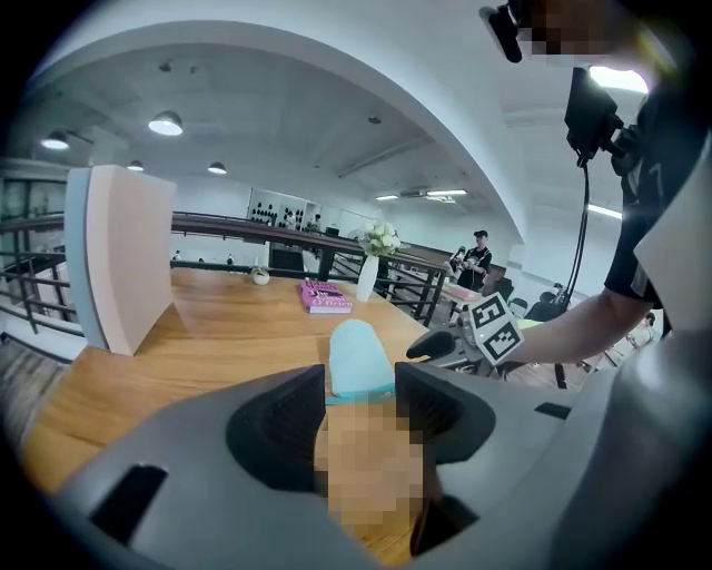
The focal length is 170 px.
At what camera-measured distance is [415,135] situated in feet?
8.26

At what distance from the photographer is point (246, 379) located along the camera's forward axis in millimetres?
238

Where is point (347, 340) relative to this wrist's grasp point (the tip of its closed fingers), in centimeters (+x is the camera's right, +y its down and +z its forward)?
(-3.0, 7.6, 25.7)

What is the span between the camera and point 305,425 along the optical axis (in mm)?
69

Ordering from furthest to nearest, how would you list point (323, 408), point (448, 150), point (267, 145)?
point (267, 145), point (448, 150), point (323, 408)

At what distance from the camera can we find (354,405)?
0.831 ft

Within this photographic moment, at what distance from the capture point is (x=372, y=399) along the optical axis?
273 mm

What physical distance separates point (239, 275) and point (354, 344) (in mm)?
614

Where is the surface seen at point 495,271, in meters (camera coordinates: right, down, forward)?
(3.641, -0.312, 3.706)

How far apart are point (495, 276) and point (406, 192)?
3.52 meters

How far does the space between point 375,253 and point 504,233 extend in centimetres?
469.2

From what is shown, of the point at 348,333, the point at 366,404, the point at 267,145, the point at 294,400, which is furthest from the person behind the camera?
the point at 267,145

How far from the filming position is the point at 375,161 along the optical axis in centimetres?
384.2

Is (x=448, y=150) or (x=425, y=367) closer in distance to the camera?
(x=425, y=367)

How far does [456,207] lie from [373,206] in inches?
112.62

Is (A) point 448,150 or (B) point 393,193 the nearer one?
(A) point 448,150

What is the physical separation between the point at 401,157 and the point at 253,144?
385.7cm

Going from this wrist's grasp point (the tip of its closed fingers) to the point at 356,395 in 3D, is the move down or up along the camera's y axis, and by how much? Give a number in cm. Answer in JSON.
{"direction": "down", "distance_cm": 14.9}

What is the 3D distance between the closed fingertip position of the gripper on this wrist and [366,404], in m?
0.22

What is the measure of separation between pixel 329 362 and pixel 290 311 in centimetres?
25.2

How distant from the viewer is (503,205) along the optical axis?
6.101ft

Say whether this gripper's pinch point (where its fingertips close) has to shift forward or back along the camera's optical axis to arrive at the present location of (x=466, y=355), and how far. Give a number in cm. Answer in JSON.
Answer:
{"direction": "forward", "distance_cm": 11.6}

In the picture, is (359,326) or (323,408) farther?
(359,326)

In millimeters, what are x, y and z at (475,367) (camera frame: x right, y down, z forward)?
(195, 141, 227)

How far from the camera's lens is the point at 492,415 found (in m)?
0.04

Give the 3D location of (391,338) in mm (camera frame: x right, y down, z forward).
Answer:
(105, 177, 509)

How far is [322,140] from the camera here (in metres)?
3.31
